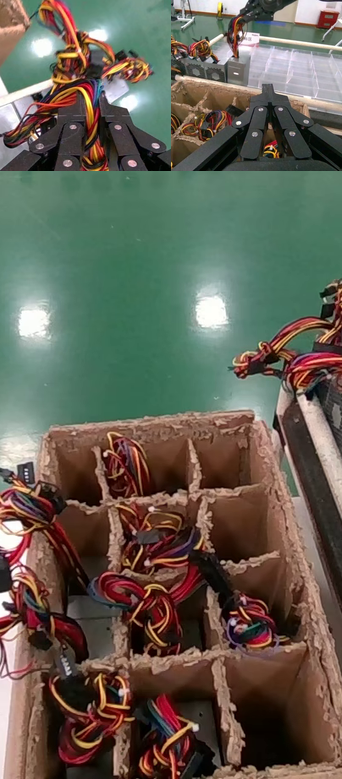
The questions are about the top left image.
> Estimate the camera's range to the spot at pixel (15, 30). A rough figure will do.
359 millimetres
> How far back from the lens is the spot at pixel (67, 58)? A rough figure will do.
287 millimetres
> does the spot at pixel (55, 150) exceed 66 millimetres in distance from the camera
Yep
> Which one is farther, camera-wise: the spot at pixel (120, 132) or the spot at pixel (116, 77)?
The spot at pixel (116, 77)
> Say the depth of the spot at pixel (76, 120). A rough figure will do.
122 millimetres
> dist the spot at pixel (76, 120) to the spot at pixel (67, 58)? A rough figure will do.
173 millimetres
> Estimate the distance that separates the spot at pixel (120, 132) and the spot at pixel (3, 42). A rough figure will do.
307 millimetres
